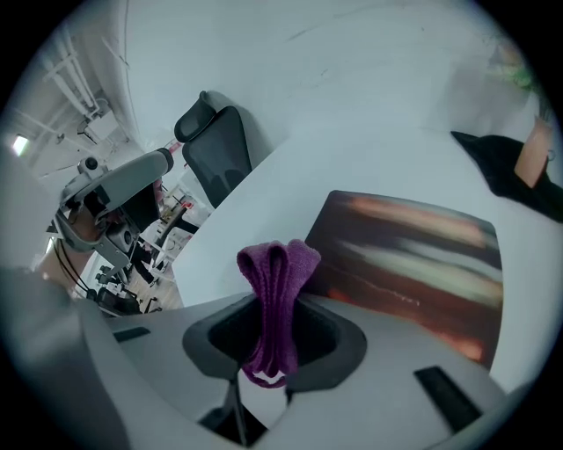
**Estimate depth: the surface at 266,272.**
~9.5 cm

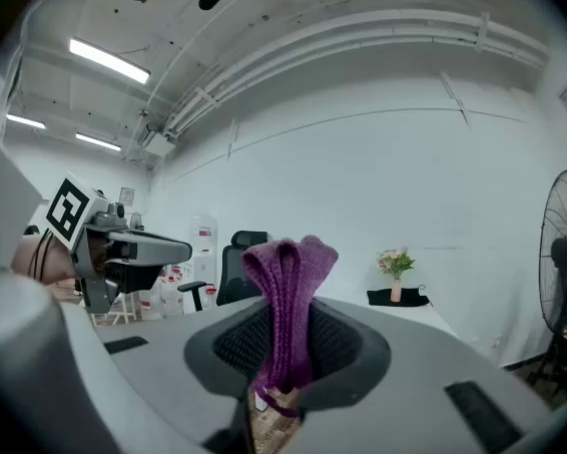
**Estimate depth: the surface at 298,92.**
~140.7 cm

